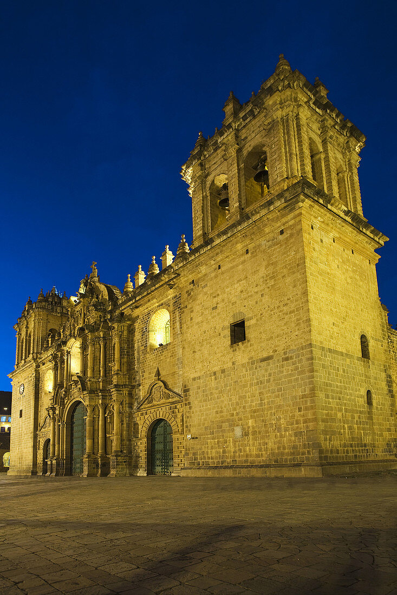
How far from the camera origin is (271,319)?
14828 millimetres

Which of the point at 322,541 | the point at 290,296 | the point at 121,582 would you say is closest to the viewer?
the point at 121,582

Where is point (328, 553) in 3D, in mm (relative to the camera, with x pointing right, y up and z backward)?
(1053, -2077, -3770)

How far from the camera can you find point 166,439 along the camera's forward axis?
20.0 m

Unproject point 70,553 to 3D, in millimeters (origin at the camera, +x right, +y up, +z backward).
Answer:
(-1150, -2307, -4188)

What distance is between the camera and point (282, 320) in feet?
47.3

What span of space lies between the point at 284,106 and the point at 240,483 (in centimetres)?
1277

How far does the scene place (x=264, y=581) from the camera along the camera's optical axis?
3.13 meters

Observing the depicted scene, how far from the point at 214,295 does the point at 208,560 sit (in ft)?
46.4

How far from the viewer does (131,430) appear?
22.4m

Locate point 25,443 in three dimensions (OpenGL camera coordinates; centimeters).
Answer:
(-1321, -1116, -3559)

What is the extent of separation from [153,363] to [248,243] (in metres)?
7.93

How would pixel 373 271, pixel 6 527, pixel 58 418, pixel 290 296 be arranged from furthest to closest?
pixel 58 418 > pixel 373 271 > pixel 290 296 > pixel 6 527

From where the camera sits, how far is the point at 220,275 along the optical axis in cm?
1758

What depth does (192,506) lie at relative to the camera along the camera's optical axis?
742 cm

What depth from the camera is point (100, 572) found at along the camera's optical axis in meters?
3.51

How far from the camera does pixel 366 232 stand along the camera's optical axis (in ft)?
57.4

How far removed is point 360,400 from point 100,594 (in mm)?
13350

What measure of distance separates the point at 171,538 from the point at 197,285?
14485 mm

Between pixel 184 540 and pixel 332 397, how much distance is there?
9.97m

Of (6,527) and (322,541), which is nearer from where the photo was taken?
(322,541)

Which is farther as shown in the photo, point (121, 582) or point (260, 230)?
point (260, 230)

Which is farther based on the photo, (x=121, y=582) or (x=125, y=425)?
(x=125, y=425)
